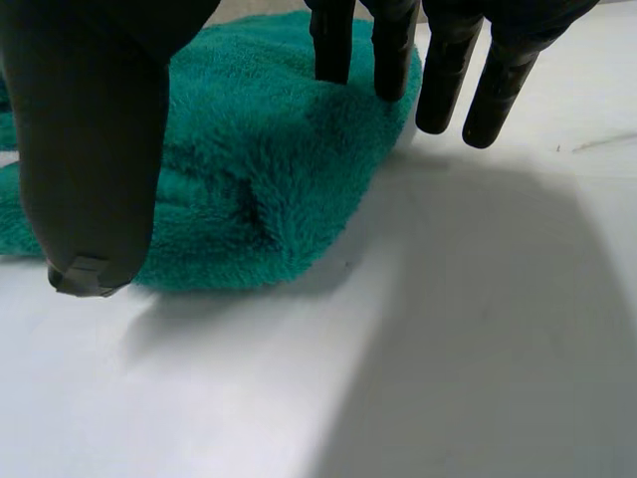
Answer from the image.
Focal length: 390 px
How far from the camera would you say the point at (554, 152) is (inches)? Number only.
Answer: 6.6
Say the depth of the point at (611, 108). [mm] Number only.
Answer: 201
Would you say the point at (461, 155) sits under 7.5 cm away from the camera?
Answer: No
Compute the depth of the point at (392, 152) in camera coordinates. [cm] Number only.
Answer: 17.9
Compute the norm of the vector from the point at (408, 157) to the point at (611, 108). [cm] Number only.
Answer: 11.9
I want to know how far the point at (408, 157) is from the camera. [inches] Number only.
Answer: 6.9
